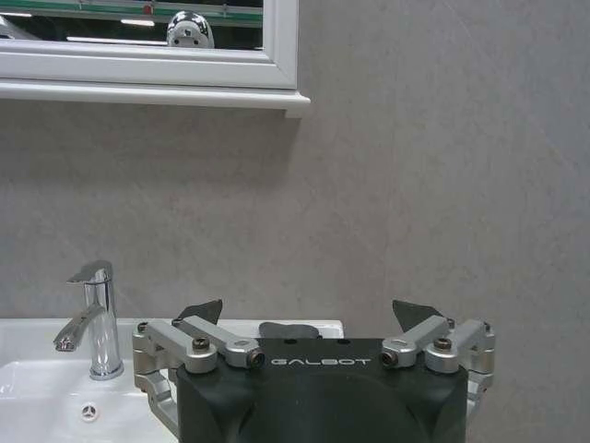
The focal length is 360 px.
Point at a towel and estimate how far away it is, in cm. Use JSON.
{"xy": [283, 329], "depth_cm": 60.7}
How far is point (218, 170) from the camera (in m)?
0.61
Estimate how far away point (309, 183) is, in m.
0.63
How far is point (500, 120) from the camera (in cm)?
62.9
